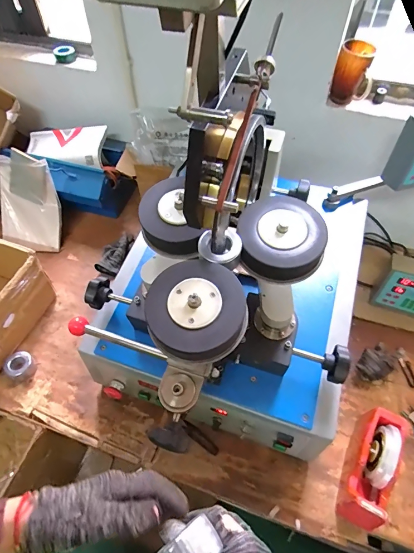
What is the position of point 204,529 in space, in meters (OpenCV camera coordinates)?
(-0.002, 0.238, 0.316)

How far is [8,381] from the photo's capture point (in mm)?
818

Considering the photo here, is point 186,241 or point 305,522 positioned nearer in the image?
point 186,241

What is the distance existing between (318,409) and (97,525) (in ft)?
1.319

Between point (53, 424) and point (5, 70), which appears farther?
point (5, 70)

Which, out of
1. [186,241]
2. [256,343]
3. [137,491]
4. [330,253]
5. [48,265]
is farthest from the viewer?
[48,265]

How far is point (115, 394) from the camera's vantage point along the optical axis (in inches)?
28.00

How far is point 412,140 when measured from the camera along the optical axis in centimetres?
68.5

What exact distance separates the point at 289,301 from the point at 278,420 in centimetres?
21.3

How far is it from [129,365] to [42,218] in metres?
0.646

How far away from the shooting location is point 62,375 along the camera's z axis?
815 mm

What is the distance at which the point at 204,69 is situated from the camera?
380 millimetres

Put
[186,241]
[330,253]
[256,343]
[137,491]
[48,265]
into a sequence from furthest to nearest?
[48,265], [330,253], [256,343], [186,241], [137,491]

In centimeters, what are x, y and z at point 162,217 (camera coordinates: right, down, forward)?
(-6.8, -9.1, 52.1)

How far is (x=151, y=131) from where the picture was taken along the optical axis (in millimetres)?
978

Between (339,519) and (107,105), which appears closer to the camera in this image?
(339,519)

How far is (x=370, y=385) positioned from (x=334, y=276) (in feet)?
0.987

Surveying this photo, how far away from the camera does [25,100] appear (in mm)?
1146

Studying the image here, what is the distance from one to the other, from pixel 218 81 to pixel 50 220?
82.0 centimetres

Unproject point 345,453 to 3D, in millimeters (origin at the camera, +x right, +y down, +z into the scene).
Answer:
(291, 371, 705)

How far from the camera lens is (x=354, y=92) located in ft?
2.687

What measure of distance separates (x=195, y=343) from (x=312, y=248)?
0.214 metres

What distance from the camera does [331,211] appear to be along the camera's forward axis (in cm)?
80.7
